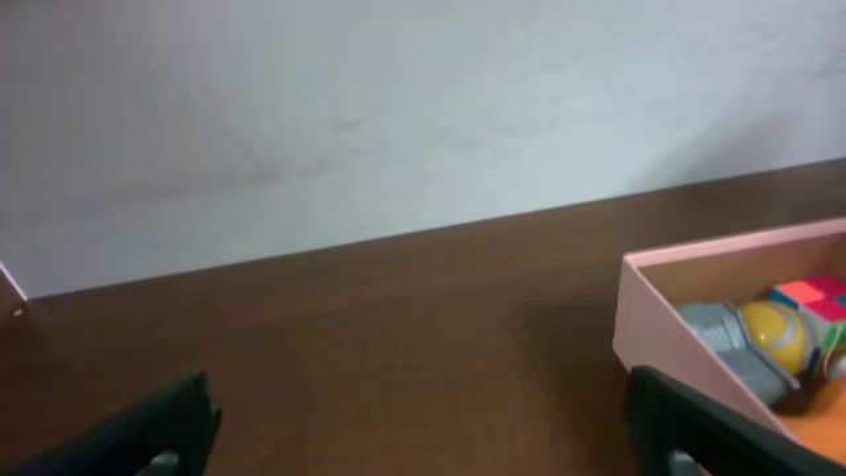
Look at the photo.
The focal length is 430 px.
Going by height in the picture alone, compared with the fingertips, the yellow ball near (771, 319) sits higher.
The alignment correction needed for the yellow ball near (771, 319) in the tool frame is 10.2 in to the right and 4.8 in down.
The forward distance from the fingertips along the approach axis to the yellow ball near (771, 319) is 7.5 in.
